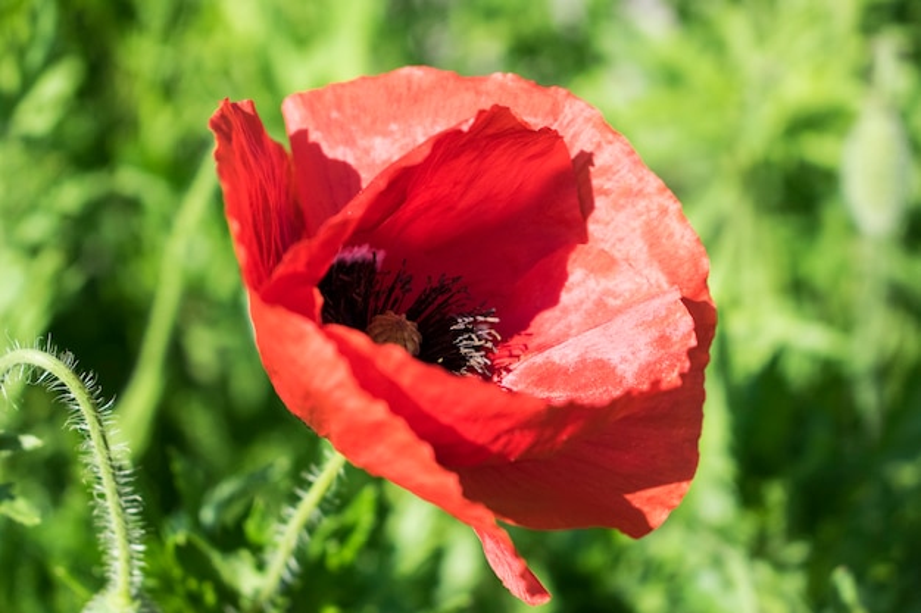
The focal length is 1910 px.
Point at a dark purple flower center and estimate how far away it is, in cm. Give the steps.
Position in the image: (409, 318)
Edges: (325, 274), (495, 350)
Size in pixels = sqrt((495 - 325)^2 + (350 - 274)^2) = 186 px
Real size ≈ 2.6 cm
Depth = focal length * real size / size in pixels = 1910 * 2.6 / 186 = 26.7 cm
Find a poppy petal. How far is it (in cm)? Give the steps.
Position in the image: (374, 431)
Edges: (250, 310), (548, 599)
Size in pixels = sqrt((548 - 250)^2 + (599 - 310)^2) = 415 px
Real size ≈ 4.6 cm
Depth = focal length * real size / size in pixels = 1910 * 4.6 / 415 = 21.2 cm
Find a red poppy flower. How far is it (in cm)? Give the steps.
Position in the image: (475, 297)
Edges: (224, 103), (683, 491)
Size in pixels = sqrt((683 - 224)^2 + (491 - 103)^2) = 601 px
Real size ≈ 7.8 cm
Depth = focal length * real size / size in pixels = 1910 * 7.8 / 601 = 24.8 cm
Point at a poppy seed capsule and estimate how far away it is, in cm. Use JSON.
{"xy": [395, 331], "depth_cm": 25.5}
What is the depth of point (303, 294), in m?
0.224
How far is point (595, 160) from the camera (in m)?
0.255
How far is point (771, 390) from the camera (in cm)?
34.6
